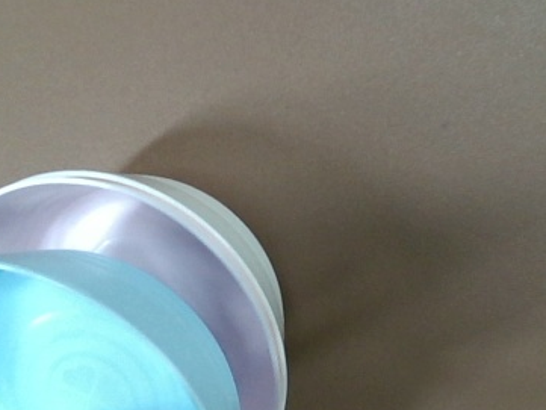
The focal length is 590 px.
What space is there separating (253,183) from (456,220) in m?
0.069

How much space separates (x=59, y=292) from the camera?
16.7 centimetres

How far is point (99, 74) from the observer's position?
211mm

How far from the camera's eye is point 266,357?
201 mm

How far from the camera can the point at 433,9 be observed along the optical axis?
0.185m

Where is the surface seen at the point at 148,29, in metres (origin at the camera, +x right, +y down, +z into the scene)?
(-0.043, -0.061, 0.206)

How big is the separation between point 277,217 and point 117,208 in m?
0.057

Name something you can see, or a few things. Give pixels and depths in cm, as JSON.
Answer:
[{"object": "white bowl", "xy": [232, 241], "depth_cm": 19.2}, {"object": "pink bowl", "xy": [156, 248], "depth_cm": 20.7}]

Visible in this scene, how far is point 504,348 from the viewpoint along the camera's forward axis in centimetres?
19.4

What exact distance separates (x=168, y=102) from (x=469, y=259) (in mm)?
116

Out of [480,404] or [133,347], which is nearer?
[133,347]

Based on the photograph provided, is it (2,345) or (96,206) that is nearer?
(2,345)

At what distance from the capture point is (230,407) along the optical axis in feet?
0.488

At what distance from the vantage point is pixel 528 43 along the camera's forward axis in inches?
7.09

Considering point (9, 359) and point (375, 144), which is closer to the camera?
point (9, 359)

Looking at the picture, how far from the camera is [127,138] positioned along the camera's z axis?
0.696ft

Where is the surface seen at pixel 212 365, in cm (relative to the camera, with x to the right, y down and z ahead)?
(-1.6, 4.3, 15.3)
